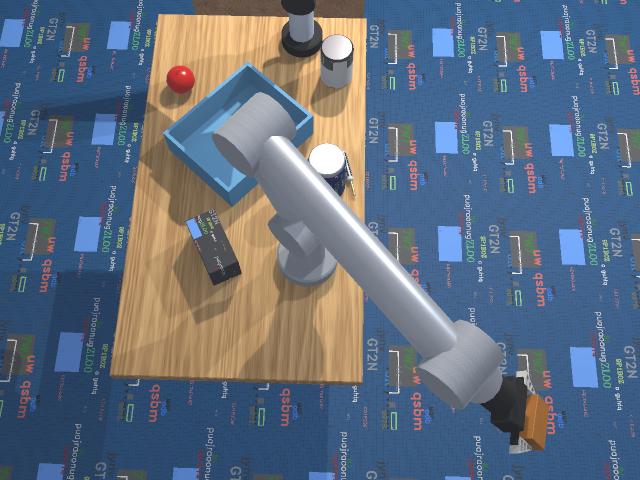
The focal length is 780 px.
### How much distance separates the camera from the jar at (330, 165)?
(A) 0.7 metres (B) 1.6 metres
B

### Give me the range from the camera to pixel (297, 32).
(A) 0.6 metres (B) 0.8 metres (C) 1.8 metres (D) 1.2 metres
C

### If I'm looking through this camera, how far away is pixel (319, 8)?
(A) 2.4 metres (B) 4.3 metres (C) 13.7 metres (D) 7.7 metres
A

